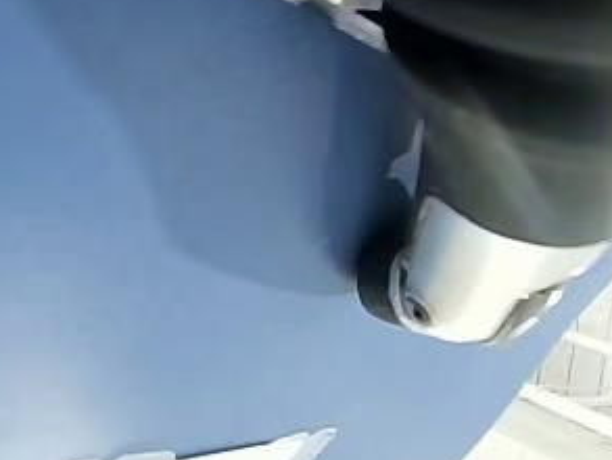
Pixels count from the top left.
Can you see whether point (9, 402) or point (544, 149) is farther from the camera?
Point (9, 402).
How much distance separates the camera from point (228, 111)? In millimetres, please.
90 mm.
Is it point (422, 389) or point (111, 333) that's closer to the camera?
Point (111, 333).
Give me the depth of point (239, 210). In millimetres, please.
102 mm.
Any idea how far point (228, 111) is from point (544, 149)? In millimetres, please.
41 mm.
